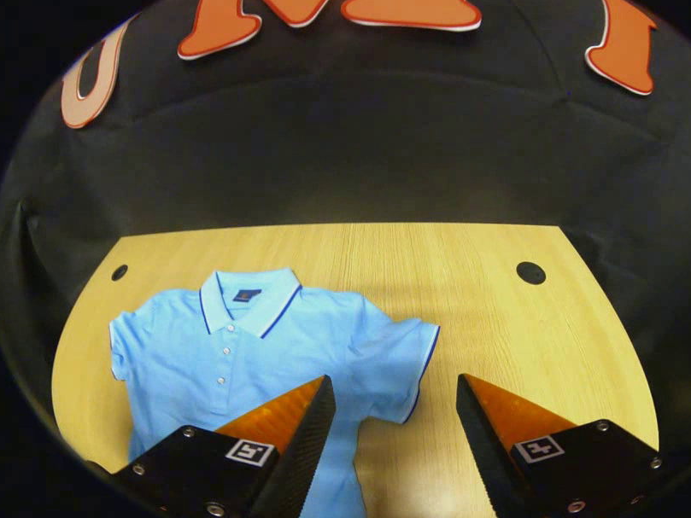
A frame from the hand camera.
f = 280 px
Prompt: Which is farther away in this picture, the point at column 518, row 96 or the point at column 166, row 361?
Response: The point at column 166, row 361.

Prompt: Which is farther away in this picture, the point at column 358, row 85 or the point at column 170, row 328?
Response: The point at column 170, row 328.

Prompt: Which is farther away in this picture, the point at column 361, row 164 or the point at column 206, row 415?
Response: The point at column 361, row 164.

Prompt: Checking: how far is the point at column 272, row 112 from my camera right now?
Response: Approximately 298 millimeters.

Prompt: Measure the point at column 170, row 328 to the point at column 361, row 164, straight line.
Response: Approximately 396 millimeters.

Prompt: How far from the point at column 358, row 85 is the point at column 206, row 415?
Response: Approximately 462 millimeters.

